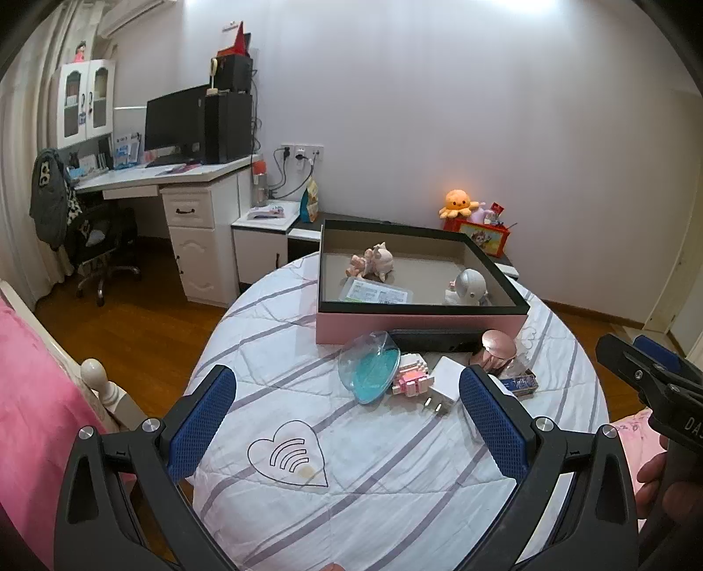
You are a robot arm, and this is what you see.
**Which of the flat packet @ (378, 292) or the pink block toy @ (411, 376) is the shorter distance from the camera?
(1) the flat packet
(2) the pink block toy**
2

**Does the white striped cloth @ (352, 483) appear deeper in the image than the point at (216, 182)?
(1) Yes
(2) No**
2

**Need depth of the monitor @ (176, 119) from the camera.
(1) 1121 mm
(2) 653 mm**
1

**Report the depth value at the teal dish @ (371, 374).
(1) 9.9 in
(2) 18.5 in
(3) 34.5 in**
1

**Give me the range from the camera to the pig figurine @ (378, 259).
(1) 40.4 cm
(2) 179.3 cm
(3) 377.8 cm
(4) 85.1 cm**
1

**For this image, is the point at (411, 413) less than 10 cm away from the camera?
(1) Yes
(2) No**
2

